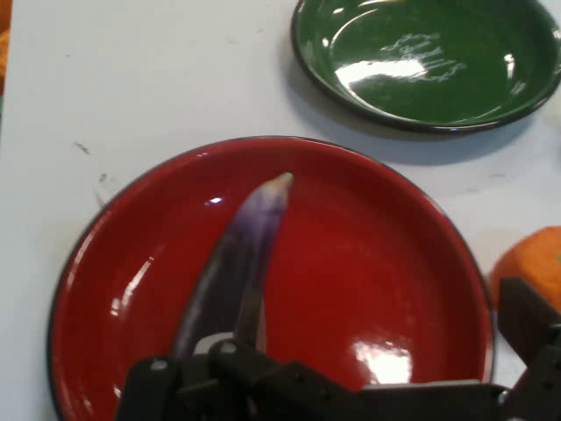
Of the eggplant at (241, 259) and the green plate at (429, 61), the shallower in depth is the eggplant.
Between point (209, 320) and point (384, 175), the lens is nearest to point (209, 320).
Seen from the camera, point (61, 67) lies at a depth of 18 inches.
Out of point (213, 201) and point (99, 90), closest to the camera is point (213, 201).
